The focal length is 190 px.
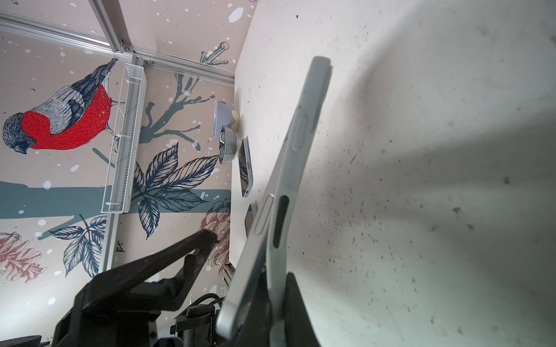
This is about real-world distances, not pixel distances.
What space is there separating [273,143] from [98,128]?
67.3 cm

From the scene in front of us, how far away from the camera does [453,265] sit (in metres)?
0.111

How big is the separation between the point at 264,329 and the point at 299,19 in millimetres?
365

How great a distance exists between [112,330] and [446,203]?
22.3cm

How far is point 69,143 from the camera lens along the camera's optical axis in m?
0.626

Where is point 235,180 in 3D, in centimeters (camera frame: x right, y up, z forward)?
(-14.2, -3.2, 66.7)

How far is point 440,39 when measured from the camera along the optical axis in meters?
0.124

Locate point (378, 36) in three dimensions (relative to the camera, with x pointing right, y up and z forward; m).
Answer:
(0.087, 0.108, 0.169)

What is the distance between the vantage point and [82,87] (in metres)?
0.661

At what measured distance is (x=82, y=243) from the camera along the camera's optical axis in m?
0.598

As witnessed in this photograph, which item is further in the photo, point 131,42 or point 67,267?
point 131,42

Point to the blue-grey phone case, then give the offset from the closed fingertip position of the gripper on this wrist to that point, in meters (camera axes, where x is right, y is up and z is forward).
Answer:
(310, 105), offset (0.019, 0.083, 0.009)

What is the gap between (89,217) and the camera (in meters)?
0.615

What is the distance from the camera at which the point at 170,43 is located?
711mm

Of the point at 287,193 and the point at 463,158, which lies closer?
the point at 287,193

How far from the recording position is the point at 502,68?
0.098 meters

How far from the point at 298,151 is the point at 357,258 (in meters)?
0.129

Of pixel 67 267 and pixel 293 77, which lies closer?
pixel 293 77
